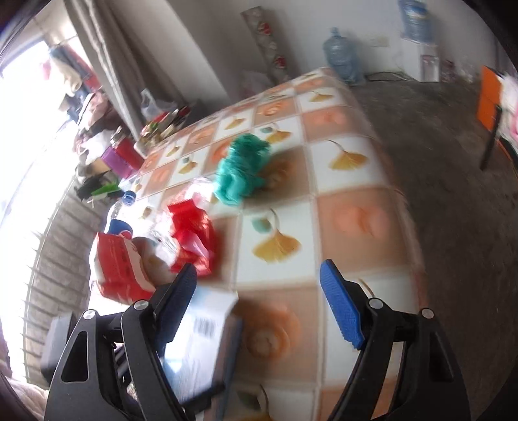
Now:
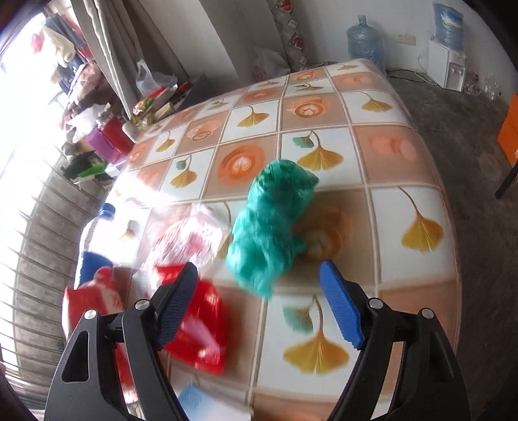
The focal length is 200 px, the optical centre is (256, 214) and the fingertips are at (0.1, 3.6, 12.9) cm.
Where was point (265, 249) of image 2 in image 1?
[233, 173]
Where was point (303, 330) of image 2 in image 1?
[265, 231]
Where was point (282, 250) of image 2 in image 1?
[244, 175]
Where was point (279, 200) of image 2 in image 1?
[244, 154]
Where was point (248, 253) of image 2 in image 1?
[223, 177]
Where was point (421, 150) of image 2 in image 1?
[352, 117]
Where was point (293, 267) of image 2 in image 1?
[255, 191]
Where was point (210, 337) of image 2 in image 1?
[202, 246]
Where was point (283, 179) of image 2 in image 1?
[246, 143]
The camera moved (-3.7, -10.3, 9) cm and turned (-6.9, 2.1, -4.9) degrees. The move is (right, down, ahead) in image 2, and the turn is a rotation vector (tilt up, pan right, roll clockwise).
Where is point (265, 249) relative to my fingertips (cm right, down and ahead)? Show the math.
Match in image 1: (233, 173)
Lens distortion: small
With the camera's turn undone = (233, 173) rotated by (6.9, -2.1, 4.9) degrees = (229, 145)
Disparity in y = 145 − 249 = -104 px
Pixels from centre = 145 − 214 = -69 px
Depth = (focal length × move down − pixels from centre × move ahead) ÷ disparity = (200 × (-10.3) − (-69) × 9) ÷ (-104) = (-2060 − (-621)) ÷ (-104) = -1439 ÷ (-104) = 13.8 cm
Right of the camera = (x − centre x) × depth ÷ focal length = (265 − 256) × 13.8 ÷ 200 = 0.6 cm
Down from the camera = (y − centre y) × depth ÷ focal length = (249 − 214) × 13.8 ÷ 200 = 2.4 cm
From the fingertips = (right, down, depth) − fingertips = (0.6, 2.4, 13.8) − (0.1, 3.6, 12.9) = (0.5, -1.2, 0.9) cm
Is that point where the fingertips would close? maybe
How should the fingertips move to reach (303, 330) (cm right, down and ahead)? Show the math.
Match in image 1: (265, 231)
Lens distortion: too large to triangulate
Depth by eye ≈ 14.1 cm
Right of the camera ≈ 3.8 cm
Down from the camera ≈ 9.6 cm
From the fingertips = (right, down, depth) − fingertips = (3.8, 9.6, 14.1) − (0.1, 3.6, 12.9) = (3.7, 6.0, 1.2) cm
Is that point where the fingertips would close? no
